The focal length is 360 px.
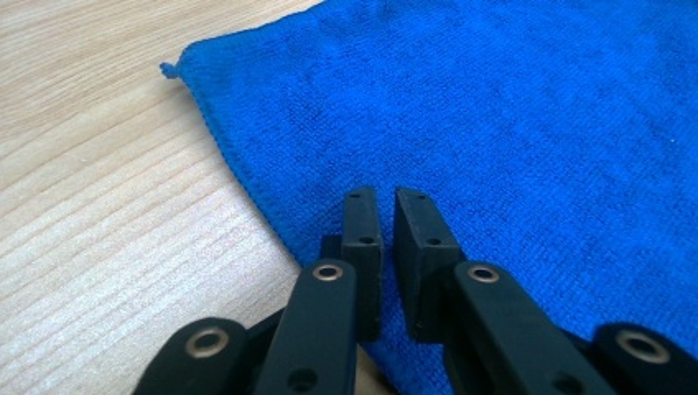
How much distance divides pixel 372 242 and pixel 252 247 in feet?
0.17

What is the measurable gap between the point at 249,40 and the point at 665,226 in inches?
6.54

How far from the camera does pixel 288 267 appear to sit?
11.1 centimetres

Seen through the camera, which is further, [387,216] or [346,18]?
[346,18]

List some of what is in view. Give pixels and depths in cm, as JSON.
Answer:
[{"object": "cloth", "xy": [496, 107], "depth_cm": 14.7}]

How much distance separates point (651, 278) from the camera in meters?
0.11

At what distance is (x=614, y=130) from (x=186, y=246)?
0.574ft

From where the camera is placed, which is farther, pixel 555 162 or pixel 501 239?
pixel 555 162

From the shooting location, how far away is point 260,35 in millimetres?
143

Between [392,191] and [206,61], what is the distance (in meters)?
0.09

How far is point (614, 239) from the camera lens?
115 mm

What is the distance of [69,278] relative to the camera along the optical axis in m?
0.10

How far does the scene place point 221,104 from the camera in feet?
0.41

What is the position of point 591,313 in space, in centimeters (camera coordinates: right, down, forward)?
(6.8, 3.2, 9.9)

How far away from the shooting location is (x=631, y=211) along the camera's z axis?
0.410ft

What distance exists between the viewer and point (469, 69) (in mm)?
157

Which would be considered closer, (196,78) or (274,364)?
(274,364)

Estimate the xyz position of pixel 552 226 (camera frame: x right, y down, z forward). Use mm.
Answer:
(65, 9, 115)
